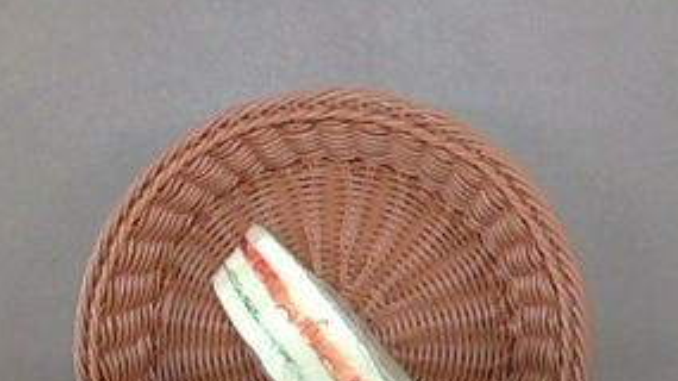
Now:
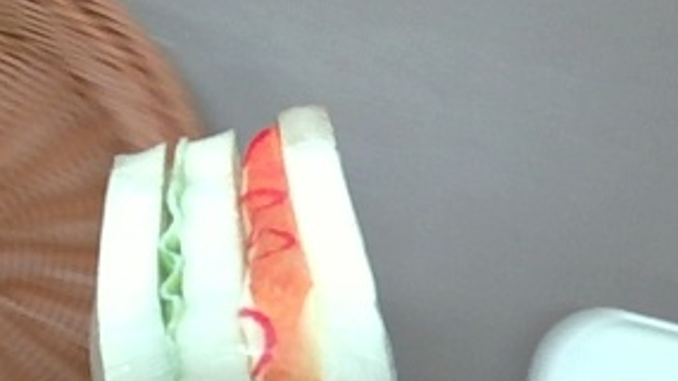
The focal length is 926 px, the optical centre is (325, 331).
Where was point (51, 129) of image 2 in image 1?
[403, 219]
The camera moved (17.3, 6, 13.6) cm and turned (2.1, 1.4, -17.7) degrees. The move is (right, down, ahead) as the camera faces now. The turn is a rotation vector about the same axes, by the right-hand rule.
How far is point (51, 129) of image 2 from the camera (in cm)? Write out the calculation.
Same point in image 1: (403, 219)
Lens distortion: small
With the camera's turn undone = (403, 219) rotated by (-2.1, -1.4, 17.7) degrees = (405, 278)
Parallax in x = 405 - 51 = 354 px
Pixels from centre = 405 - 325 = 80 px
Depth = (focal length · move right - pixels from centre · move ahead) / parallax = (926 · 17.3 - 80 · 13.6) / 354 = (16019.8 - 1088) / 354 = 14931.8 / 354 = 42.2 cm
